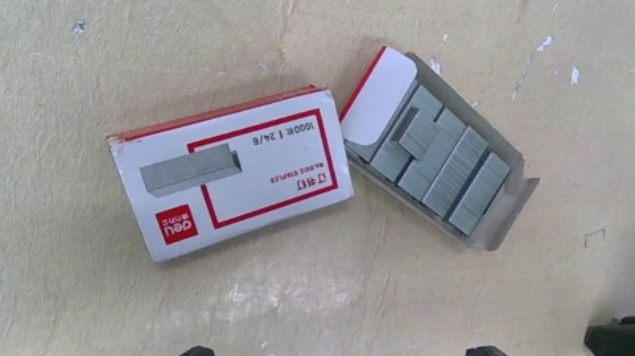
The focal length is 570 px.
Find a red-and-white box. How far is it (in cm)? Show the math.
Pixel: (230, 169)
Edges: (129, 200), (343, 147)
Apparent size = √((343 − 129)² + (200 − 147)²) = 220 px
Actual size ≈ 6.8 cm
Depth = focal length × actual size / apparent size = 570 × 6.8 / 220 = 17.6 cm
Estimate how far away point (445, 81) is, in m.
0.216
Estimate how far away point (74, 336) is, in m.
0.179
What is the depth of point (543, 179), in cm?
25.0
